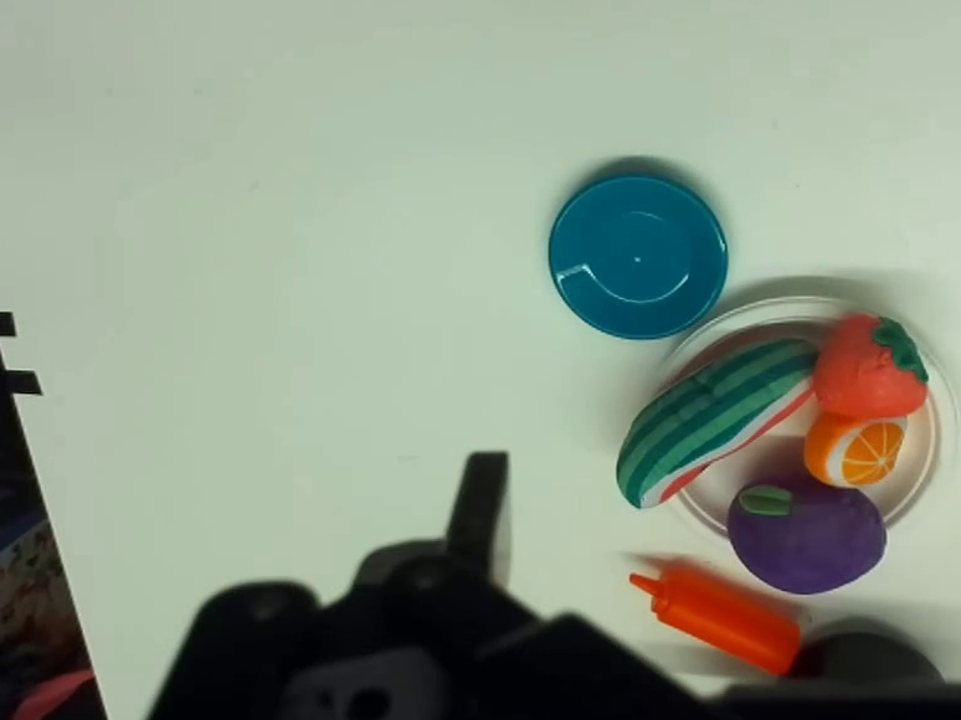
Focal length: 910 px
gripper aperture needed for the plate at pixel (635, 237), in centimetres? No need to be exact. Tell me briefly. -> About 10 cm.
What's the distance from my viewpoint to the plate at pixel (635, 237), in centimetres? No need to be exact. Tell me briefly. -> Somewhere near 51 cm.
